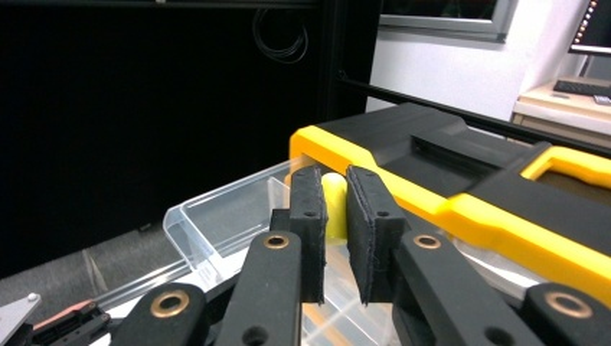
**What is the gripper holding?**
A yellow object

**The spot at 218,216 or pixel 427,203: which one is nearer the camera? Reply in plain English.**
Of the spot at 218,216 and pixel 427,203, nearest the camera position is pixel 427,203.

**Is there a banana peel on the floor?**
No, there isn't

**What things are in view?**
A black gripper, a yellow object, a clear plastic container, a black and yellow case, a coil of cable, and a desk with a keyboard and monitor.

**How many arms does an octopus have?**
Eight

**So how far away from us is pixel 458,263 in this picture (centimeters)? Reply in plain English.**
Pixel 458,263 has a depth from the camera of 6.3 cm.

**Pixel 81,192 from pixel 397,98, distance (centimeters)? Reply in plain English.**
The segment joining pixel 81,192 and pixel 397,98 has a length of 124.6 cm.

